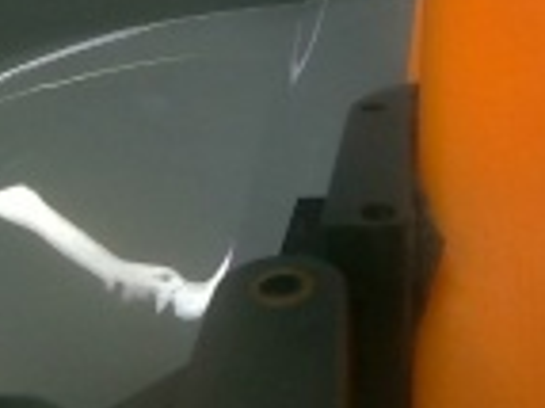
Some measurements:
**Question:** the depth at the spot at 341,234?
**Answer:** approx. 0.078 m

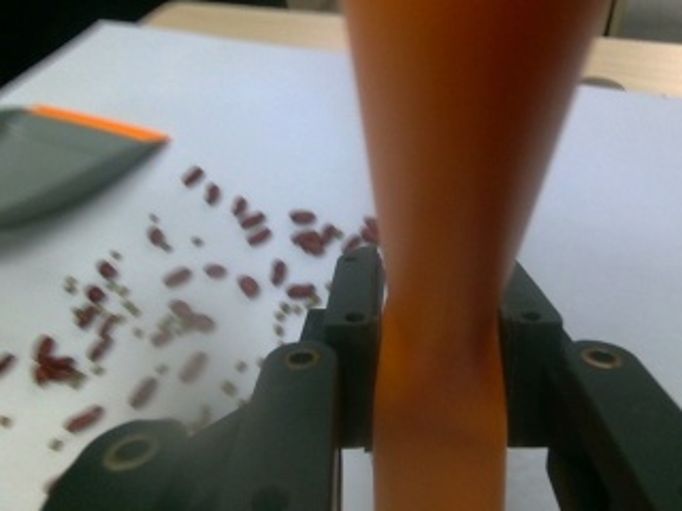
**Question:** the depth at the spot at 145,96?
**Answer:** approx. 0.436 m

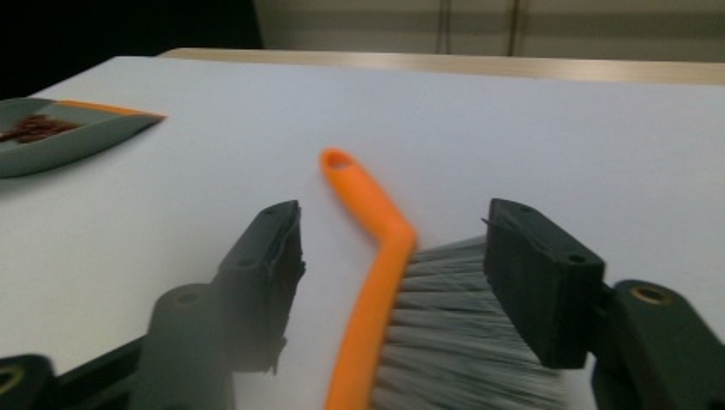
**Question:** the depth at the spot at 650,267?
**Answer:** approx. 0.168 m

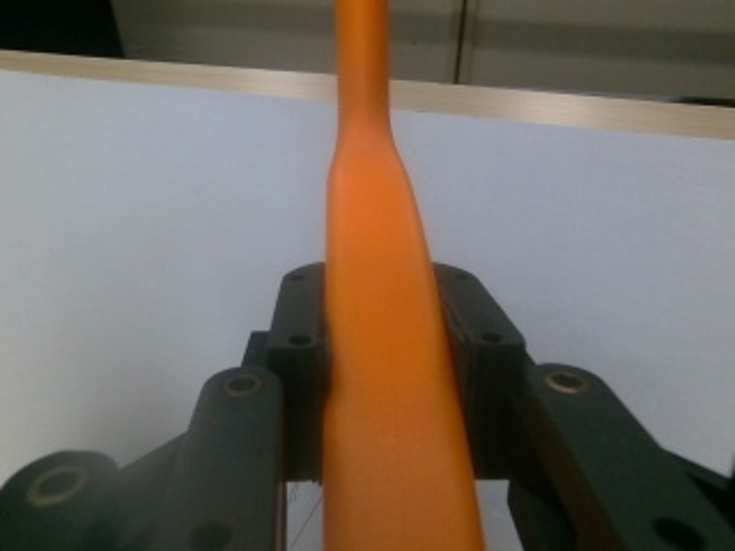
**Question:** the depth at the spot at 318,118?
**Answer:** approx. 0.353 m

